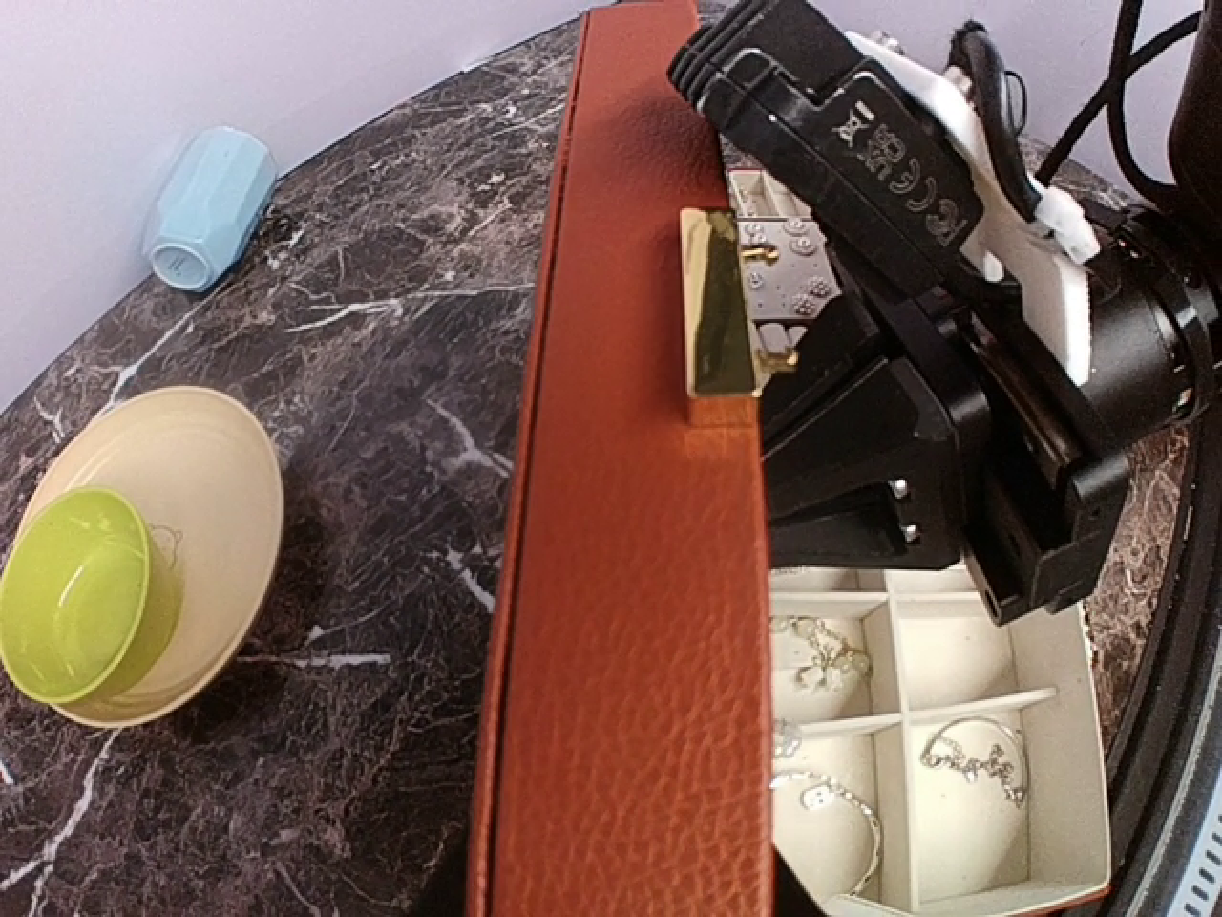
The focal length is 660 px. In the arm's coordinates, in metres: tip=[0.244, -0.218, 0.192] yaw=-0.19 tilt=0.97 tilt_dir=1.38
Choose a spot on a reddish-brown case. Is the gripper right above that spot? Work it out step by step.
Reddish-brown case: at (621, 801)
Spot straight below the gripper: (610, 808)
Error right in the image ≈ 0.000 m
Error up in the image ≈ 0.000 m
Image right, in the arm's axes = (cos(yaw), sin(yaw)) = (cos(-0.19), sin(-0.19)) = (0.982, -0.189)
Image up, in the arm's axes = (-sin(yaw), cos(yaw)) = (0.189, 0.982)
Move = error right · image right + error up · image up = 0.000 · (0.982, -0.189) + 0.000 · (0.189, 0.982) = (0.000, 0.000) m
New position = tip + move = (0.244, -0.218) + (0.000, 0.000) = (0.244, -0.218) m
Distance to move = √(0.000² + 0.000²) = 0.000 m
Lined up (within 0.02 m)? 0.000 < 0.02, so yes
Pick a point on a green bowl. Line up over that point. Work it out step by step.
Green bowl: at (90, 600)
Spot straight below the gripper: (610, 808)
Error right in the image ≈ -0.279 m
Error up in the image ≈ 0.080 m
Image right, in the arm's axes = (cos(yaw), sin(yaw)) = (cos(-0.19), sin(-0.19)) = (0.982, -0.189)
Image up, in the arm's axes = (-sin(yaw), cos(yaw)) = (0.189, 0.982)
Move = error right · image right + error up · image up = -0.279 · (0.982, -0.189) + 0.080 · (0.189, 0.982) = (-0.259, 0.131) m
New position = tip + move = (0.244, -0.218) + (-0.259, 0.131) = (-0.015, -0.087) m
Distance to move = √((-0.259)² + 0.131²) = 0.290 m
Lined up before moving (within 0.02 m)? 0.290 ≥ 0.02, so no
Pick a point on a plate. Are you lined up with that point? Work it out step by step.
Plate: at (184, 449)
Spot straight below the gripper: (610, 808)
Error right in the image ≈ -0.245 m
Error up in the image ≈ 0.178 m
Image right, in the arm's axes = (cos(yaw), sin(yaw)) = (cos(-0.19), sin(-0.19)) = (0.982, -0.189)
Image up, in the arm's axes = (-sin(yaw), cos(yaw)) = (0.189, 0.982)
Move = error right · image right + error up · image up = -0.245 · (0.982, -0.189) + 0.178 · (0.189, 0.982) = (-0.207, 0.221) m
New position = tip + move = (0.244, -0.218) + (-0.207, 0.221) = (0.037, 0.003) m
Distance to move = √((-0.207)² + 0.221²) = 0.303 m
Lined up (within 0.02 m)? 0.303 ≥ 0.02, so no
